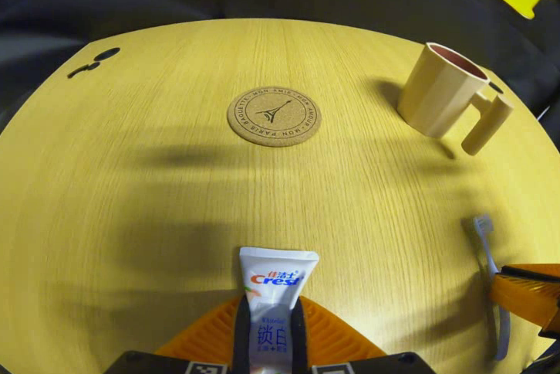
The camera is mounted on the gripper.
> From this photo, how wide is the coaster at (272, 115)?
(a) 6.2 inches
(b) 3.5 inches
b
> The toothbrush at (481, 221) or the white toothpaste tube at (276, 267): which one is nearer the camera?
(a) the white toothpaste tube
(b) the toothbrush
a
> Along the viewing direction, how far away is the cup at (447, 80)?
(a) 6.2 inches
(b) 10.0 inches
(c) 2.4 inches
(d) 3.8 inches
a
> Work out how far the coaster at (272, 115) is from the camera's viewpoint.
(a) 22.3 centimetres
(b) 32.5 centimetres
a
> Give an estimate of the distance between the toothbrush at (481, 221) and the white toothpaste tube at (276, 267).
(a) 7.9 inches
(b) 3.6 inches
a
